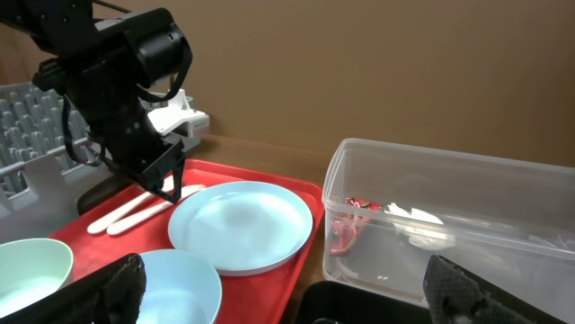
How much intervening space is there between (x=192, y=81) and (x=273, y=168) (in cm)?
29.9

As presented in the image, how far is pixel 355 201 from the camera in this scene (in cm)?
43.4

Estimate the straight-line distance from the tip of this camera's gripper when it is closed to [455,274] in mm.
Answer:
50

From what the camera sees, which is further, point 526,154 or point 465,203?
point 526,154

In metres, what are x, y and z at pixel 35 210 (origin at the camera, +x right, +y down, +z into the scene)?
(-0.303, 0.060, 0.350)

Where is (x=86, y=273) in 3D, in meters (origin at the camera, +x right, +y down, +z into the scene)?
(-0.218, 0.123, 0.317)

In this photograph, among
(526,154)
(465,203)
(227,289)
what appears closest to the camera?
(227,289)

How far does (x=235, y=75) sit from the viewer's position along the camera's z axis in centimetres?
63.2

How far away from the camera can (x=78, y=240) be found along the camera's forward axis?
36.0 centimetres

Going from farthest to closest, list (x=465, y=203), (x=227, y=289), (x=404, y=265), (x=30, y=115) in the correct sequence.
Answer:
1. (x=30, y=115)
2. (x=465, y=203)
3. (x=227, y=289)
4. (x=404, y=265)

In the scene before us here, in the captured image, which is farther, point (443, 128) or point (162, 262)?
point (443, 128)

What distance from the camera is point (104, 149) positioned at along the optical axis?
33.0cm

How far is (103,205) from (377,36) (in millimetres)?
520

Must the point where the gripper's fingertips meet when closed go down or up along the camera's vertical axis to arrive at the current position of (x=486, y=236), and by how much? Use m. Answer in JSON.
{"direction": "down", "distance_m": 0.027}

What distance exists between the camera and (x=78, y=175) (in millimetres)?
398

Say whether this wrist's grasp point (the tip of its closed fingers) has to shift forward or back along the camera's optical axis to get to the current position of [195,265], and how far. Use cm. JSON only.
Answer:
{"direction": "forward", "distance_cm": 18.6}

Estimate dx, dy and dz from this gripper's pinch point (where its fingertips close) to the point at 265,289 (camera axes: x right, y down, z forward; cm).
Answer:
(-2.0, 9.9, 21.0)

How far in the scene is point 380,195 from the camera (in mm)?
435

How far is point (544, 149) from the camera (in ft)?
1.649

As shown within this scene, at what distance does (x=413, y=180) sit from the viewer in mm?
412

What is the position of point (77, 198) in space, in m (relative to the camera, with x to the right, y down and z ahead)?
(-0.286, 0.051, 0.398)

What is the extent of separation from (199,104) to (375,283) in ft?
1.821

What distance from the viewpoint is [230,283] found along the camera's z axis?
0.310 meters

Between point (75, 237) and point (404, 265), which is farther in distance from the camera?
point (75, 237)

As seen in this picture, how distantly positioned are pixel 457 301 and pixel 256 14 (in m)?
0.596

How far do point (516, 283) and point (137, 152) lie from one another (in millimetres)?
382

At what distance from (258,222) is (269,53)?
35.6 cm
